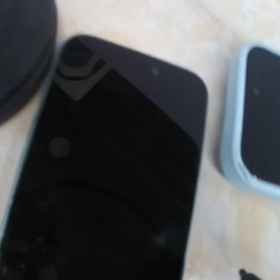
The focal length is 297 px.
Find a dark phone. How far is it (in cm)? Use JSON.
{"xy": [106, 175], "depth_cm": 11.1}
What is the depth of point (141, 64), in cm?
13.0
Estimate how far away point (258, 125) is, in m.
0.12
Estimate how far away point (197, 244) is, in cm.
12.1
